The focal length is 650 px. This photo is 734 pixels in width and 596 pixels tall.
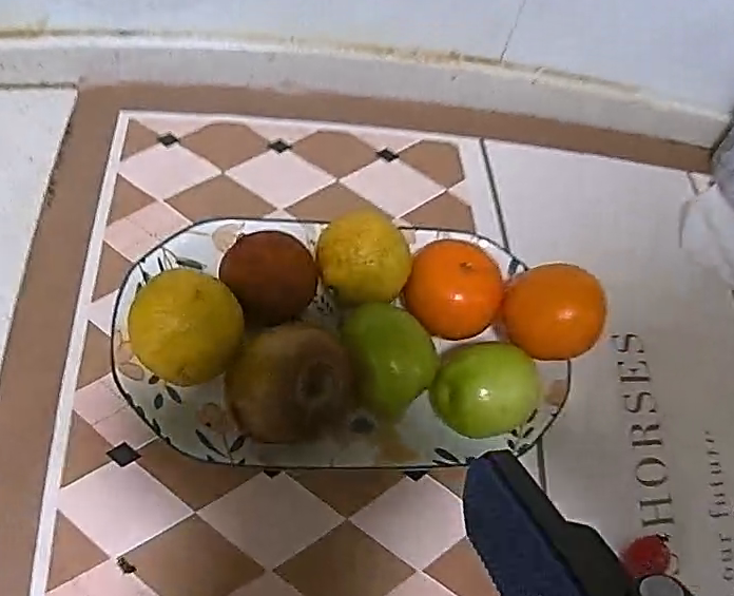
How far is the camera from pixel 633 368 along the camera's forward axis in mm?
444

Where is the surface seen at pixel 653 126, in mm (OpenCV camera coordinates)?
(287, -159, 575)

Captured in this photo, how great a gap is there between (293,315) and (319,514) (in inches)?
4.49

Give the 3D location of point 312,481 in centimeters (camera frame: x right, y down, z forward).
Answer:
(-2.8, 10.4, 35.7)

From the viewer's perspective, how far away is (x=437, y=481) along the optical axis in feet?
1.221

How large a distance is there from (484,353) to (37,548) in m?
0.266

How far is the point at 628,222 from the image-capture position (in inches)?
20.41

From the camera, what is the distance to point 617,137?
22.53 inches

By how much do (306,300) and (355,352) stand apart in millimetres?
46

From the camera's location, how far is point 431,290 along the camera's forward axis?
1.250 ft

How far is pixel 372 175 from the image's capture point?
481mm

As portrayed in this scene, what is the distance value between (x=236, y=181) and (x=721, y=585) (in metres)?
0.457

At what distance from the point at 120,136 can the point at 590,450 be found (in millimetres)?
405

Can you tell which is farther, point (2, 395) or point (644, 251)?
point (644, 251)

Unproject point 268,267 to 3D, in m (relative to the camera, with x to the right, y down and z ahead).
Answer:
(-0.054, -0.017, 0.356)

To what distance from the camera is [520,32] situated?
0.491 metres

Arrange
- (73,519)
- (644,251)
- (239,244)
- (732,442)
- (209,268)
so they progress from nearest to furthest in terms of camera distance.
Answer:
(73,519) < (239,244) < (209,268) < (732,442) < (644,251)

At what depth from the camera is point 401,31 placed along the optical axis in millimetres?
484

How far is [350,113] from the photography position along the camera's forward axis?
51.1 centimetres

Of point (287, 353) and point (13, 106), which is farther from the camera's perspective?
point (13, 106)

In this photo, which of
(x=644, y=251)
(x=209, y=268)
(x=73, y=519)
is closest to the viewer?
(x=73, y=519)

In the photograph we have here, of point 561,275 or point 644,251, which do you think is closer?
point 561,275

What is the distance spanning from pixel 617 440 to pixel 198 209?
0.329m
